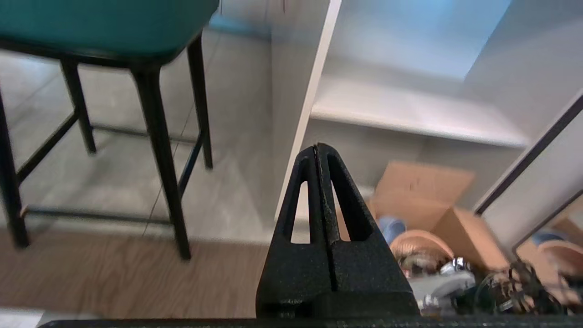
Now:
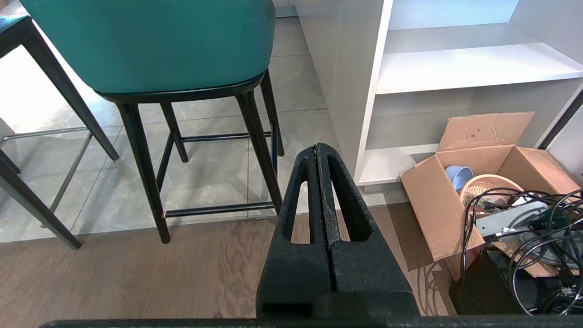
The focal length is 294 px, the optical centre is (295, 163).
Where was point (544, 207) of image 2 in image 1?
[471, 280]
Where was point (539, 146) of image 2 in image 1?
[475, 211]
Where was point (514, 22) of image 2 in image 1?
[468, 81]
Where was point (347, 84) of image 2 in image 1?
[289, 102]
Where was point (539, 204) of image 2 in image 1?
[466, 276]
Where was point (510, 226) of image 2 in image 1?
[433, 294]
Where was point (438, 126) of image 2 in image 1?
[378, 169]
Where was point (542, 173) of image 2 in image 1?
[474, 242]
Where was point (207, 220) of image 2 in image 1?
[90, 228]
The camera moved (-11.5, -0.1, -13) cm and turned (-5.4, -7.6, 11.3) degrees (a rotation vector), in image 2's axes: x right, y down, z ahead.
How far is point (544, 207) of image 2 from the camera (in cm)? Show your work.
Same point in image 1: (471, 280)
Lens distortion: small
Corrected for the turn = (471, 280) rotated by (5.4, 7.6, -11.3) degrees = (542, 216)
Disparity in y = 216 - 207 = 9 px, too small to triangulate
Depth: about 76.4 cm
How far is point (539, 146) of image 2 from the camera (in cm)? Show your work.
Same point in image 1: (475, 211)
Lens distortion: small
Corrected for the turn = (475, 211) rotated by (5.4, 7.6, -11.3) degrees = (536, 143)
Disparity in x = 536 - 539 = -3 px, too small to triangulate
Depth: about 95.4 cm
